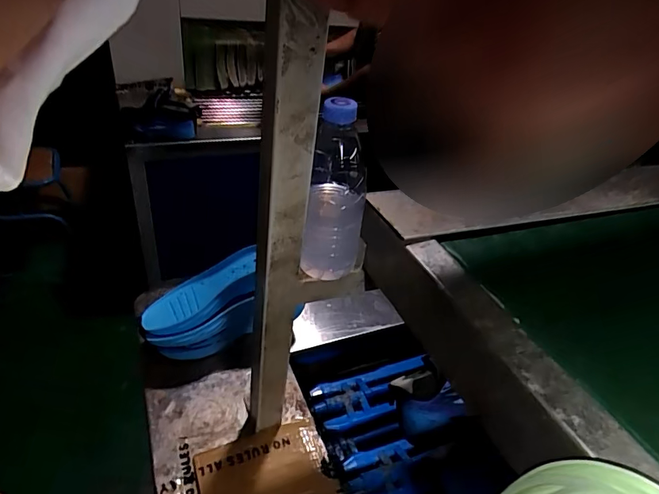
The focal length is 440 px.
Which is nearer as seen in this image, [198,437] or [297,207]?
[297,207]

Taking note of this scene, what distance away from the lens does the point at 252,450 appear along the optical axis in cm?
62.6

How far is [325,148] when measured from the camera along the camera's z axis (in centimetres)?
45.0

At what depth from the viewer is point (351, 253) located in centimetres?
48.4

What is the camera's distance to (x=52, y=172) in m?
1.692

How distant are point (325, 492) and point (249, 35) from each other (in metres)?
1.547

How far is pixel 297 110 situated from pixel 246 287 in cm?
42.3

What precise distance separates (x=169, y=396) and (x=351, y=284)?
373 mm

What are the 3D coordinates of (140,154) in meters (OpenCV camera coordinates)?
(-0.611, -0.299, 1.422)

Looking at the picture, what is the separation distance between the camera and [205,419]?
2.177ft

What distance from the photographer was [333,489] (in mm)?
596

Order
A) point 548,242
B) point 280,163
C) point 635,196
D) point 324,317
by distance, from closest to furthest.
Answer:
point 280,163
point 548,242
point 635,196
point 324,317

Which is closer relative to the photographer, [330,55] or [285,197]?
[285,197]

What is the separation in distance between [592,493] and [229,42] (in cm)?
182.0

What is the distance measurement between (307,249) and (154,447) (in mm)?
389

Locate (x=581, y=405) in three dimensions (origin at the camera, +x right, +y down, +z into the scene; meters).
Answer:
(0.174, 0.110, 0.303)

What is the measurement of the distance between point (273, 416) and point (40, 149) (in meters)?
1.582

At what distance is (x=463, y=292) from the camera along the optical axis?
38.3cm

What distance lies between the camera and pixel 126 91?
1705 millimetres

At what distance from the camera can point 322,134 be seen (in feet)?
1.401

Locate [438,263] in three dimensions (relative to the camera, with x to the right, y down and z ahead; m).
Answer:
(0.103, 0.015, 0.416)

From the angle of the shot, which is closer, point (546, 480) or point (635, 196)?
point (546, 480)

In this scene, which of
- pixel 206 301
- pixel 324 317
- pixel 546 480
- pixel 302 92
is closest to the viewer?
pixel 546 480
